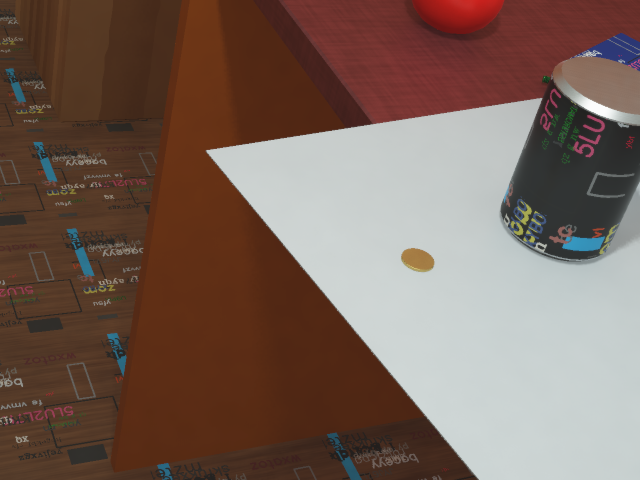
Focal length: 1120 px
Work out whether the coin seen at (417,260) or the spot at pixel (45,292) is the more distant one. The spot at pixel (45,292).
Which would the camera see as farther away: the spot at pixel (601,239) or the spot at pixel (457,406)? The spot at pixel (601,239).
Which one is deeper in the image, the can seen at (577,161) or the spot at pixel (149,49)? The spot at pixel (149,49).
